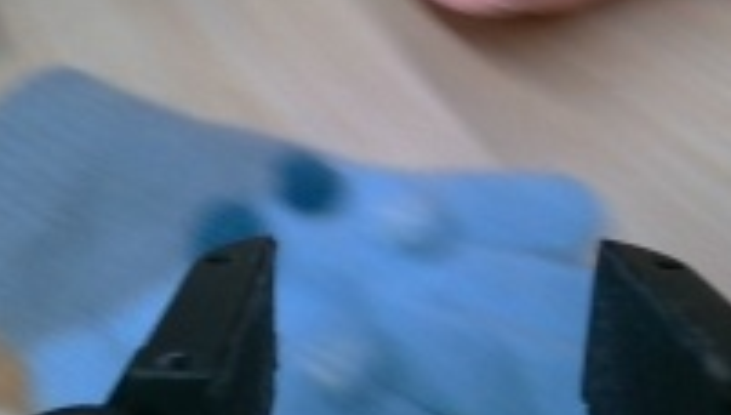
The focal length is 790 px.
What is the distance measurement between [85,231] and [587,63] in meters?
0.108

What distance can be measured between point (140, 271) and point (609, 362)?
0.085 meters

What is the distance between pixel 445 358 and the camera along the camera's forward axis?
0.128 m

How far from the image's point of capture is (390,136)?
0.165 metres

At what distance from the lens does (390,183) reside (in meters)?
0.147

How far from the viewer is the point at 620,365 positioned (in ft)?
0.288

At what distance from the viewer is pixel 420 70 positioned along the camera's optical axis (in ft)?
0.571

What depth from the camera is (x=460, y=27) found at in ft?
0.591

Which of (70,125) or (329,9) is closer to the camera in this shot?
(70,125)

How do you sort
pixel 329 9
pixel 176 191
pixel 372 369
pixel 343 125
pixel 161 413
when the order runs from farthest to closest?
pixel 329 9, pixel 343 125, pixel 176 191, pixel 372 369, pixel 161 413

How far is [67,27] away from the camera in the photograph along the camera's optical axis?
19.4cm

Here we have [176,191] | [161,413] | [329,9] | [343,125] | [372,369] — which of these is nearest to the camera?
[161,413]

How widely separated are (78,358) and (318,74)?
8.0cm

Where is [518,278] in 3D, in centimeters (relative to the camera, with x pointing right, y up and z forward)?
(2.6, -1.2, 13.7)

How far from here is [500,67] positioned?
0.566ft

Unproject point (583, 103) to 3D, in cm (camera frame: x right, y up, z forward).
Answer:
(4.5, 2.1, 16.5)

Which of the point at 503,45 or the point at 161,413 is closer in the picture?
the point at 161,413

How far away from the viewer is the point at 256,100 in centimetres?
17.4

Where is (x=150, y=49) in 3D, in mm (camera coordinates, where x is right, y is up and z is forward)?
(-51, 37, 187)

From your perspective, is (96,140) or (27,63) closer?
(96,140)

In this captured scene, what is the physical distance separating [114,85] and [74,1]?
0.116 ft

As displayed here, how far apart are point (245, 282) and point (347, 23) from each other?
11.0 centimetres

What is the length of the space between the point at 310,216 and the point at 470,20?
0.227ft
